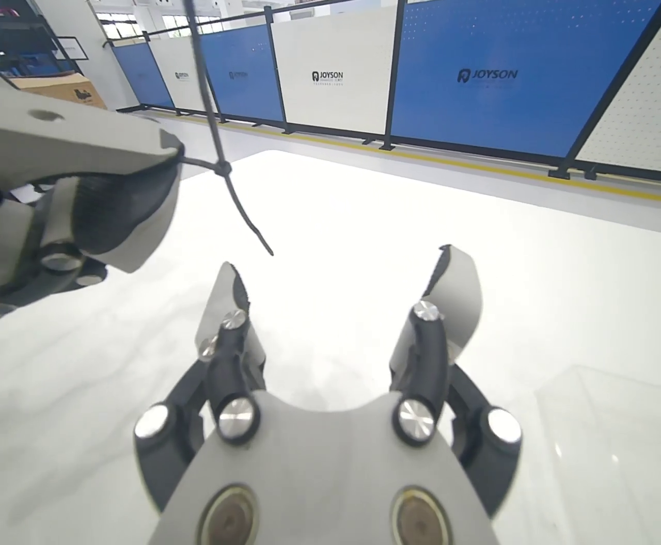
the point at (329, 97) depth from viewpoint: 2244 mm
d_depth(the point at (321, 49), the point at (415, 252)): 1707 mm
distance from the point at (370, 242) to the point at (329, 97): 2461 mm
the point at (370, 242) z-depth: 325 mm
the point at (128, 165) z-depth: 78 mm
the point at (384, 252) or the point at (400, 464) in front: the point at (400, 464)
distance from the point at (128, 165) to the point at (384, 252): 266 mm
